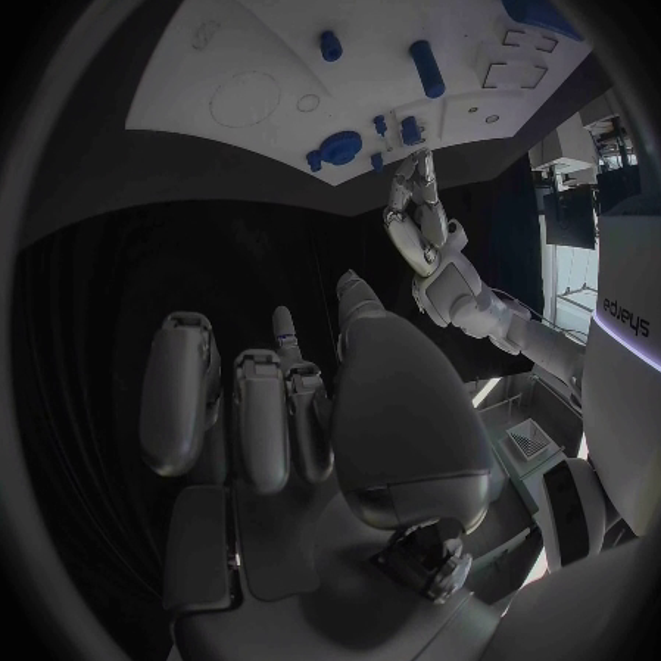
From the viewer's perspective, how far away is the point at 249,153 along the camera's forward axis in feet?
0.651

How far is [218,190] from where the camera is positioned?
25.0 centimetres

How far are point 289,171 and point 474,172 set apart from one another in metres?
0.546

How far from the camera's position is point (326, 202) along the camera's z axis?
0.515 metres

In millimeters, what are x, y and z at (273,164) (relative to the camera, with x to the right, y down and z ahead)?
(-84, -194, 243)

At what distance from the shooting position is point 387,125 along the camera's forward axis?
0.210 metres

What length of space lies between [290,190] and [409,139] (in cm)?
25.1

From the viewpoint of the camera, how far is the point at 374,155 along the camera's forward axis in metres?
0.289

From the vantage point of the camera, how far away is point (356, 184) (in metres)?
0.440

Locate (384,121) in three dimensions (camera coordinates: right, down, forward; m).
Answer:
(0.071, -0.224, 0.201)

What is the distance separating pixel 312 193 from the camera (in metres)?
0.417

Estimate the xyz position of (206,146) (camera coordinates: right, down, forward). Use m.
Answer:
(-0.132, -0.158, 0.151)

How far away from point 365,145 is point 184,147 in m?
0.250

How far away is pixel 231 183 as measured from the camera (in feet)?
0.816

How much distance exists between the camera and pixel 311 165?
0.250 meters
